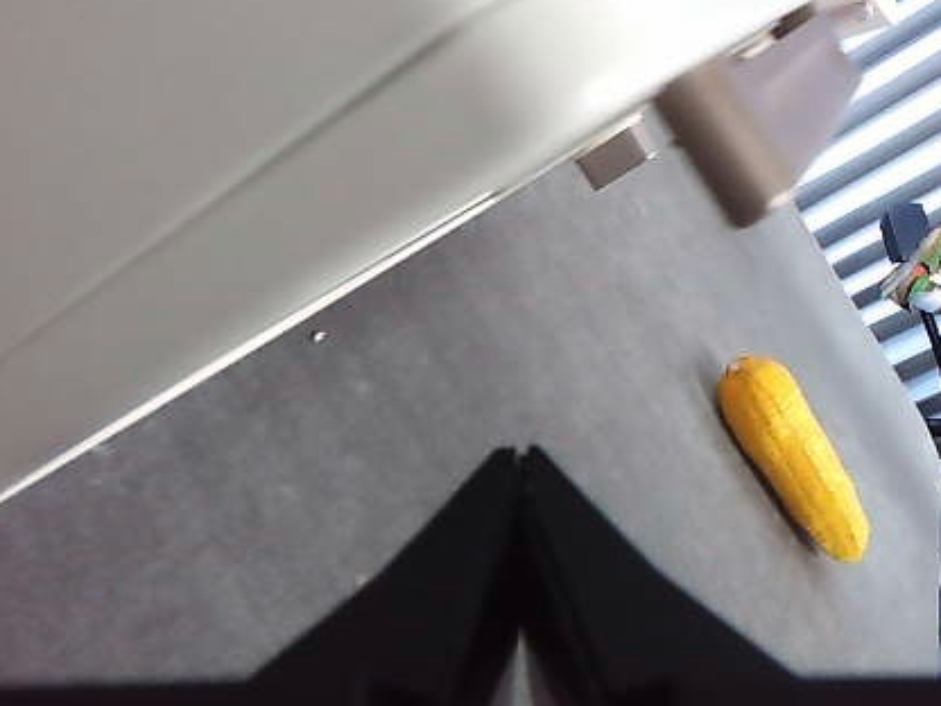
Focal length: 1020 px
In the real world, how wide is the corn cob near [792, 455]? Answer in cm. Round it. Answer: 5
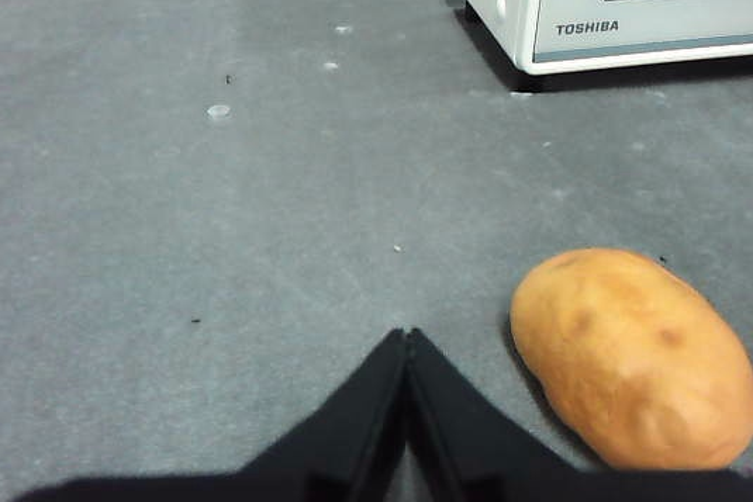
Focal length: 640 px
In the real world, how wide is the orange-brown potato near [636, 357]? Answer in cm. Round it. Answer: 6
